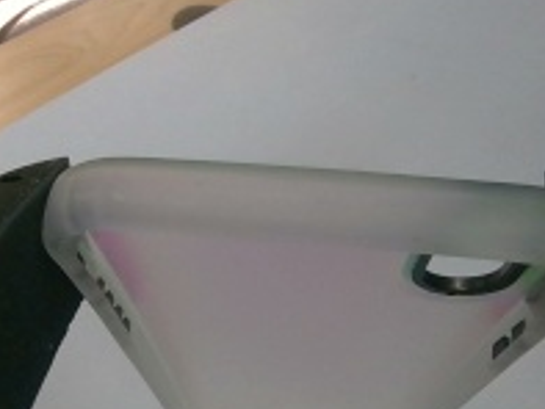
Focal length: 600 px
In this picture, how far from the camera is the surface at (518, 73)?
The camera is 0.446 meters from the surface at (518, 73).
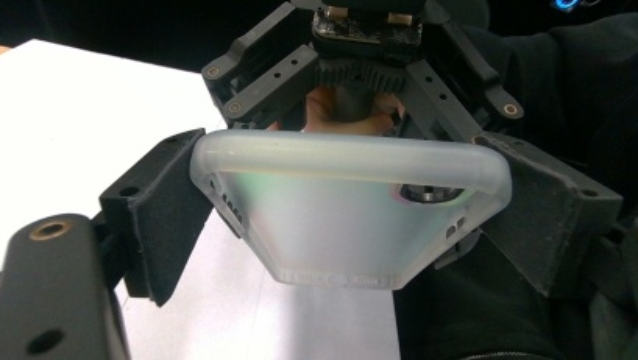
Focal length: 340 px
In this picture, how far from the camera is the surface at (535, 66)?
The camera is 0.336 meters from the surface at (535, 66).
